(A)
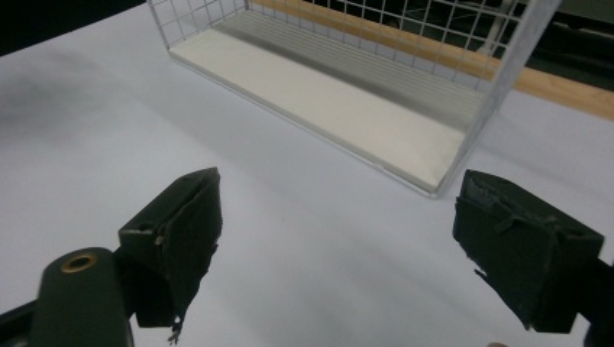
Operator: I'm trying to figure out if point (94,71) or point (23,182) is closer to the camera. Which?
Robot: point (23,182)
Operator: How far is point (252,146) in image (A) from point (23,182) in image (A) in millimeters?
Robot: 223 millimeters
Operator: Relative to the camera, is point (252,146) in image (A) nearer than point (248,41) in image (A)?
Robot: yes
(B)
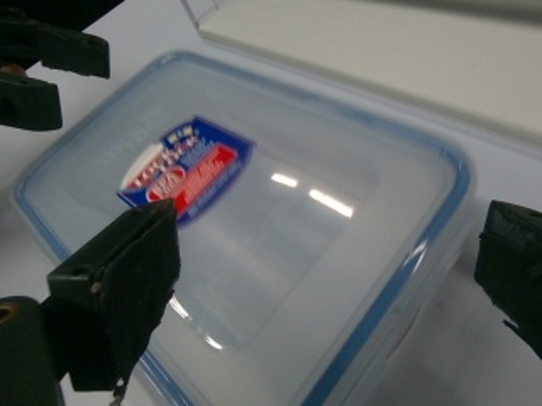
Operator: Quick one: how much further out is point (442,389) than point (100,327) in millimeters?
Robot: 78 millimeters
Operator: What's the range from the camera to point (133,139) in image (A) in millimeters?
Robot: 338 millimeters
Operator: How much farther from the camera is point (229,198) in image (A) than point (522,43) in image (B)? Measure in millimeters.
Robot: 75 millimeters
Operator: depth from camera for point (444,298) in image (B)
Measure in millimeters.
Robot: 161 millimeters
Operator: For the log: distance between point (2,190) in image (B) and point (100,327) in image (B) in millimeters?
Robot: 324 millimeters
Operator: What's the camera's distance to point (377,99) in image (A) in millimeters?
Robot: 346 millimeters
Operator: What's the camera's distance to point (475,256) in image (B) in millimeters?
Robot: 167 millimeters
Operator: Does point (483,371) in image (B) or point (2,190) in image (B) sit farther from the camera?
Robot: point (2,190) in image (B)
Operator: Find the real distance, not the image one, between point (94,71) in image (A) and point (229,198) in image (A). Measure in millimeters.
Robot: 309 millimeters
